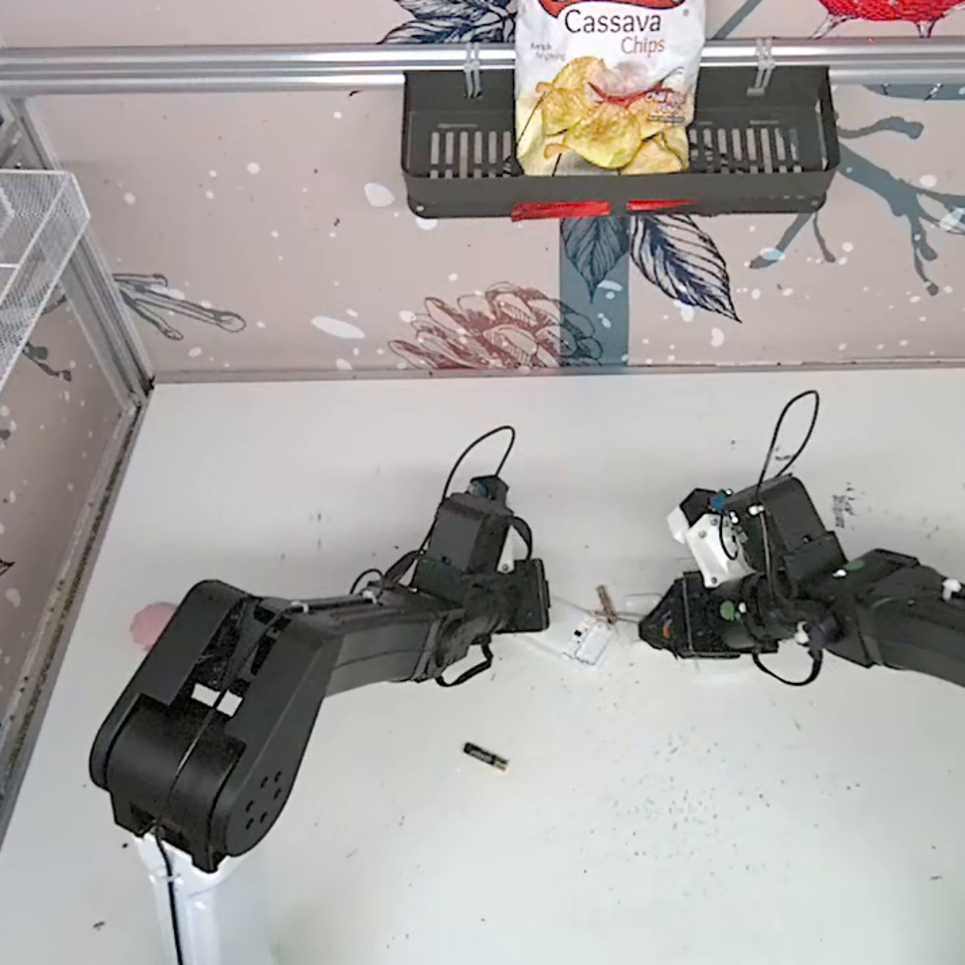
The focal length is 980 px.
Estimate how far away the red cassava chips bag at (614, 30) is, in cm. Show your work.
Actual size ≈ 17.2 cm
Edge pixels: (517, 30), (711, 30)
Size in pixels = 711 - 517 = 194 px
Depth = focal length * actual size / size in pixels = 980 * 17.2 / 194 = 86.9 cm
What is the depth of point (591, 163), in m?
0.886
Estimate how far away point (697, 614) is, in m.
0.827
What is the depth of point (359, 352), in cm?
126.1
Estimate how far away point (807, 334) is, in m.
1.241
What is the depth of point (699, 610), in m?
0.828
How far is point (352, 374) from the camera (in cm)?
127.3
